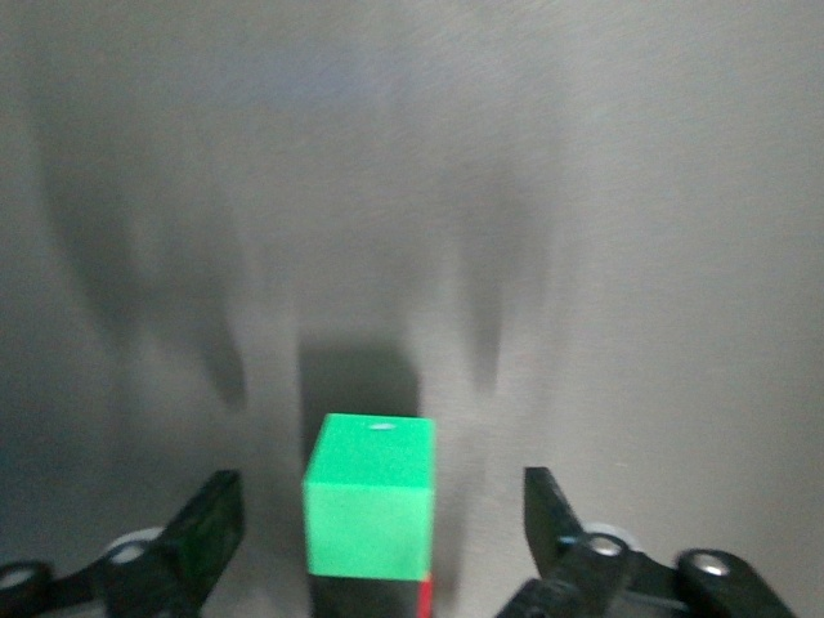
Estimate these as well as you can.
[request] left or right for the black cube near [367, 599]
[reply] left
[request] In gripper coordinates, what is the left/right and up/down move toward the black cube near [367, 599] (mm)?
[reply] left 10mm; down 61mm
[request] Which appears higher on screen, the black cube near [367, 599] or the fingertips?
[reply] the fingertips
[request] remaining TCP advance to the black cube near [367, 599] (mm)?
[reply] 39mm
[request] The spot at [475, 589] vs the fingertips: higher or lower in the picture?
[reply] lower
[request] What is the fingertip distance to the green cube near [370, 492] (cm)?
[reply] 2.8cm
